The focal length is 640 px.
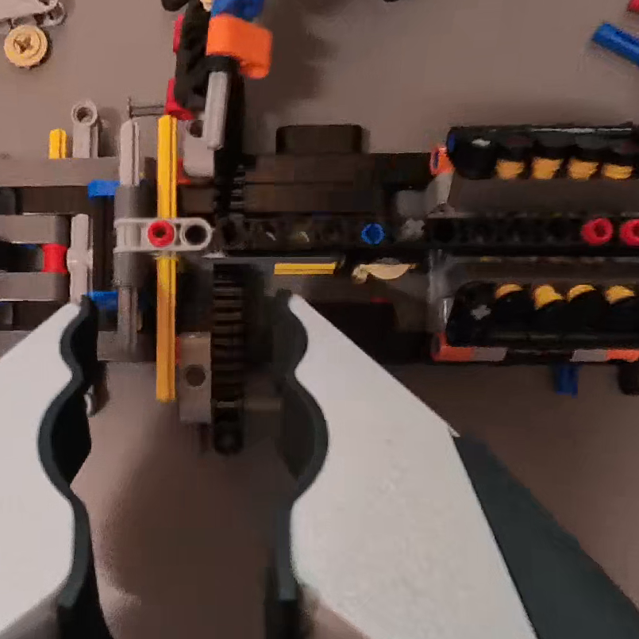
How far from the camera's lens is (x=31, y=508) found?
0.07 metres

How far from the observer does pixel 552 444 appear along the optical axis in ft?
0.61

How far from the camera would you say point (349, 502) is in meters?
0.08

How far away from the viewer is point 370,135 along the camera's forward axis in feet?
0.64

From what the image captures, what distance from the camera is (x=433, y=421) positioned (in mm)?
100

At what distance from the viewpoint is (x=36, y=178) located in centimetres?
16.6

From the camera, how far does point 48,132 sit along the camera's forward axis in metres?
0.18

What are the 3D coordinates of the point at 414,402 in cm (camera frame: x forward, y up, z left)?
(10.4, -1.3, -1.3)

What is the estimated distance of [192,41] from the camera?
0.496 ft

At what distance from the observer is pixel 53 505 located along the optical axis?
0.07m
